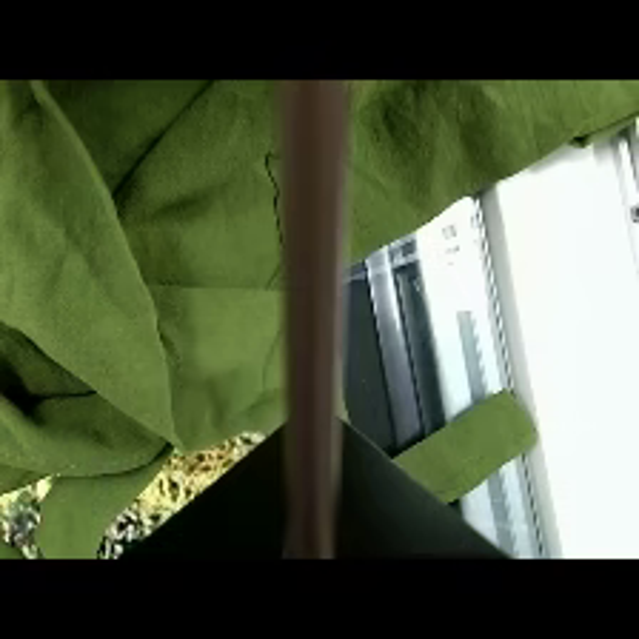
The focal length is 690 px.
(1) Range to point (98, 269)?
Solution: 183 mm.
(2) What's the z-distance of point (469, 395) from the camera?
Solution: 323 mm.
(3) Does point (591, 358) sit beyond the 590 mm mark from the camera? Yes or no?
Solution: No.
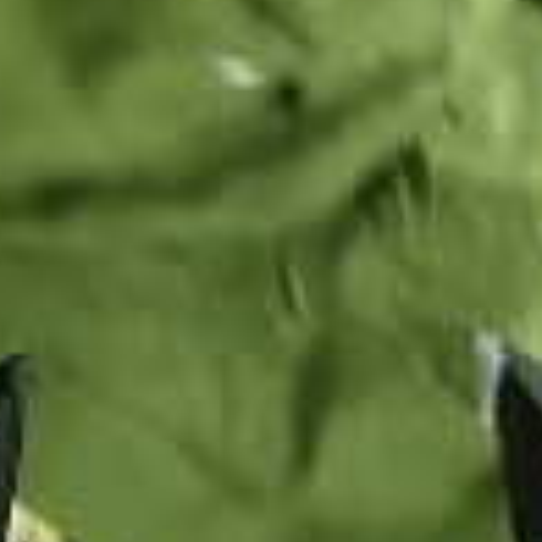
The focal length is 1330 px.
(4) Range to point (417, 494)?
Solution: 530 mm.
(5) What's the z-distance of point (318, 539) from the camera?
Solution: 527 mm.
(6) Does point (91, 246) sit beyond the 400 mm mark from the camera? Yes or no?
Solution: Yes.
